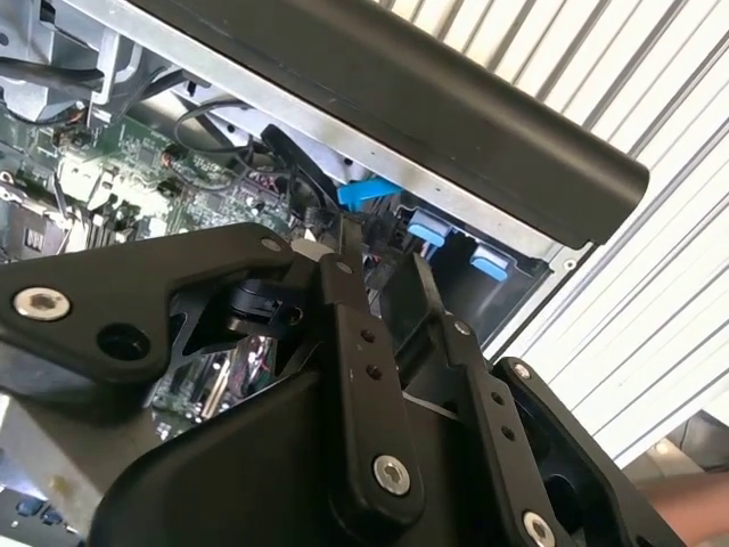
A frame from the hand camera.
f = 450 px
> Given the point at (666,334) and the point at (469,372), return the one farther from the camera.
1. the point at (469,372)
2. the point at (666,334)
2. the point at (666,334)
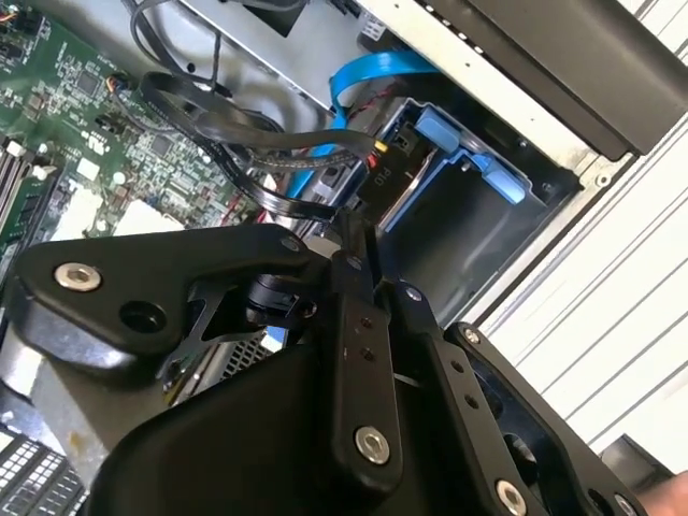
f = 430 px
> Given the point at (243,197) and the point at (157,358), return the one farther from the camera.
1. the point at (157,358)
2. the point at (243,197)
2. the point at (243,197)
